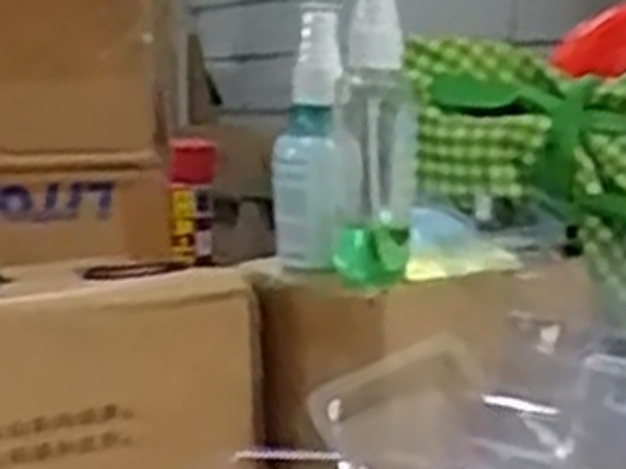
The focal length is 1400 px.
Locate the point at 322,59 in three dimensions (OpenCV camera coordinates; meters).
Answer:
(0.004, -0.079, 0.629)

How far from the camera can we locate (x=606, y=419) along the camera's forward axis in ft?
1.847

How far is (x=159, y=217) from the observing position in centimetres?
82.0

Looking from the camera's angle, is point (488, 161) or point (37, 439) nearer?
point (37, 439)

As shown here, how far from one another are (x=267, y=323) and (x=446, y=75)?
0.624ft

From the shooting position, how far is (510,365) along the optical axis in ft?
1.976

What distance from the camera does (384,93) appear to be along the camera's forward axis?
61.0 centimetres

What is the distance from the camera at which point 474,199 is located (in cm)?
69.5

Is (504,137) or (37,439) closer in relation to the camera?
(37,439)

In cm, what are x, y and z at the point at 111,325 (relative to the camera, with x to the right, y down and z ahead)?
(-8.3, 3.8, 57.6)

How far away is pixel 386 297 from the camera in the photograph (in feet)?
1.905

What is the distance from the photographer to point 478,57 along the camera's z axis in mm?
727

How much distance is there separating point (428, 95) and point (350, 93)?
12.7 cm

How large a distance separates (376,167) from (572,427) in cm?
14.8

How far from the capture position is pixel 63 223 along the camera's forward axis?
791mm

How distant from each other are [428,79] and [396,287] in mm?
180

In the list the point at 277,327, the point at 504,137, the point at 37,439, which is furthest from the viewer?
the point at 504,137

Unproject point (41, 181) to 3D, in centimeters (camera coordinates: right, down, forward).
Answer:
(-15.4, -3.0, 79.7)

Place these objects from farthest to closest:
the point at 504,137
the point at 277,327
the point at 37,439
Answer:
the point at 504,137 > the point at 277,327 > the point at 37,439

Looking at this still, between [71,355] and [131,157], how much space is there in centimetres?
25.6

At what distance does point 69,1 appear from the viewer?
0.854m

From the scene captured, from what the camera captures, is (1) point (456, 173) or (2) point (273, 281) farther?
(1) point (456, 173)

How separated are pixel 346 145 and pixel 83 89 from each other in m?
0.216
